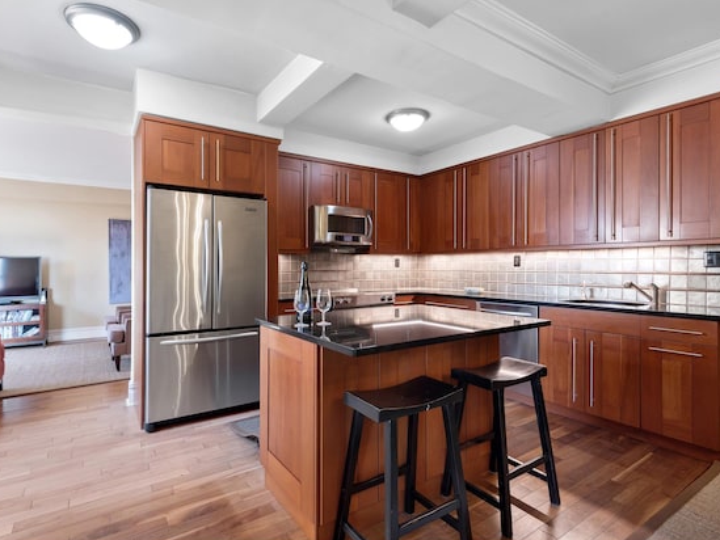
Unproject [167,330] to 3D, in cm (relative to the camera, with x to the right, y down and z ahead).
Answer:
(-148, 47, 290)

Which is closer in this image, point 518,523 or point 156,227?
point 518,523

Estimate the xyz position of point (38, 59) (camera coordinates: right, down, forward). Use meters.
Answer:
(-2.28, -1.49, 2.62)

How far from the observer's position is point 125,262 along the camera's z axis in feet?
22.4

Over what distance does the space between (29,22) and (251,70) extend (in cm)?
133

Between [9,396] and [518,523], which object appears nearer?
[518,523]

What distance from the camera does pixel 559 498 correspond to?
2024 millimetres

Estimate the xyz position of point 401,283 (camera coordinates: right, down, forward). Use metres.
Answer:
(0.55, 0.18, 5.29)

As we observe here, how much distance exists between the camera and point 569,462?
8.15ft

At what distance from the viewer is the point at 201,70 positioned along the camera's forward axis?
2831 mm

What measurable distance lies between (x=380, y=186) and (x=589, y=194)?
7.32 feet

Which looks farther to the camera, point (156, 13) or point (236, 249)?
point (236, 249)

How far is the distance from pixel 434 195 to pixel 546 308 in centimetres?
213

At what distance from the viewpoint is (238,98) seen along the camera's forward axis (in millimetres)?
3214

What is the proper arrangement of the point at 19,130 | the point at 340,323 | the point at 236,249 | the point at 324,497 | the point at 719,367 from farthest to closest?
the point at 19,130, the point at 236,249, the point at 719,367, the point at 340,323, the point at 324,497

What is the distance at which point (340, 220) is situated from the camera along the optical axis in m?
4.23

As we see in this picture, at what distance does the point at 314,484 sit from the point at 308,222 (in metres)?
2.93

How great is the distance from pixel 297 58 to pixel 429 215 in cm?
281

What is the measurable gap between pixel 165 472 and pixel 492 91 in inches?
123

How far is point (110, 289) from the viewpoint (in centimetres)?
676

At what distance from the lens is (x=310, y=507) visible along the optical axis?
5.57ft

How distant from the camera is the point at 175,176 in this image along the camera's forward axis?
9.68 feet

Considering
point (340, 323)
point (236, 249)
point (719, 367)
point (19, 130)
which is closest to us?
point (340, 323)
